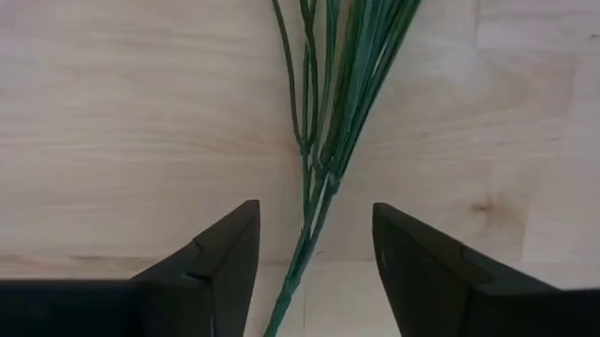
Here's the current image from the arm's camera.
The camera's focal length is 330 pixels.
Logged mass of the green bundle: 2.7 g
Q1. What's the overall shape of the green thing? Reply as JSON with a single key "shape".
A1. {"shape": "long thin strands fanning out at the top and narrowing to one stalk at the bottom"}

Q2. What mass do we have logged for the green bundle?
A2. The green bundle's logged mass is 2.7 g.

Q3. the depth at the green stem at (318, 184) in meters?
A3. 0.140 meters.

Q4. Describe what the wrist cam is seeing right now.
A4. A bunch of thin dark green strands, like stems or wires, lies on a light wood surface. The strands come together toward the bottom of the view. Two black gripper fingers sit at the lower left and lower right, on either side of the bunch.

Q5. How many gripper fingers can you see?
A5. two fingers

